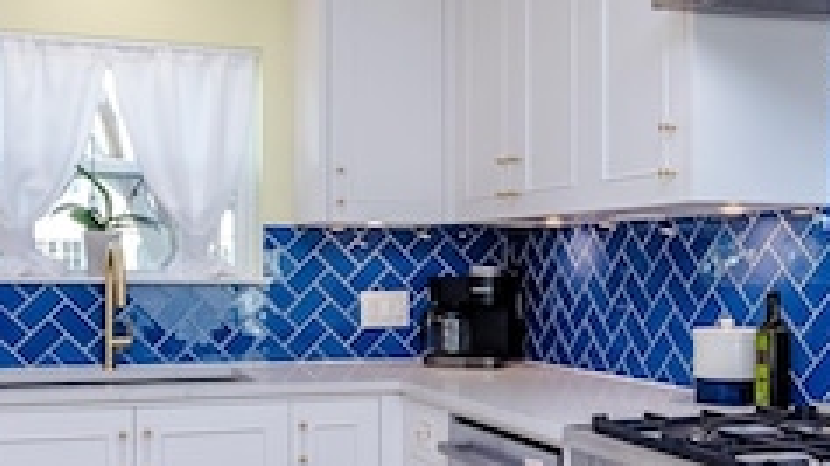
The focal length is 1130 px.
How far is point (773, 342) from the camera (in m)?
2.588
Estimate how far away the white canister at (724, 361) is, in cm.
259.6
